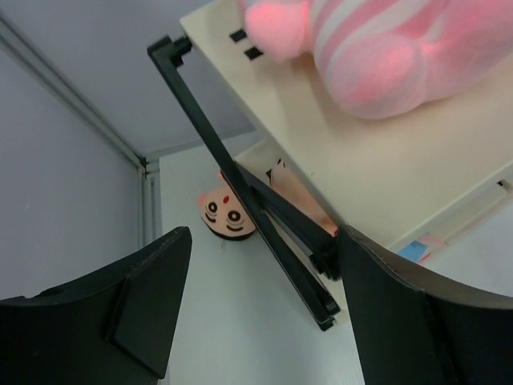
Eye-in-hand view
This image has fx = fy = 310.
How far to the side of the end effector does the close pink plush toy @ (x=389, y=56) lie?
right by 5.3 cm
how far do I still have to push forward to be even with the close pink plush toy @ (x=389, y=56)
4.7 cm
